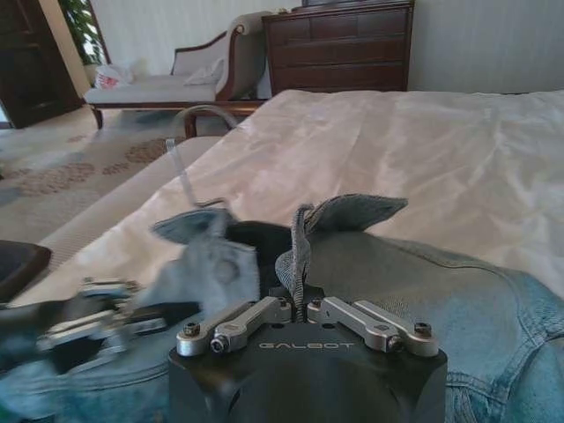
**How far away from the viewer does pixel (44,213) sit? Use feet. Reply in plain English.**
The distance between the lens and pixel (44,213) is 6.9 feet.

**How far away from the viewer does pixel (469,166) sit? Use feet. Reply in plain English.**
The distance between the lens and pixel (469,166) is 2.7 feet.

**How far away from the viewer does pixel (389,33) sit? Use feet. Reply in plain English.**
The distance between the lens and pixel (389,33) is 8.2 feet.

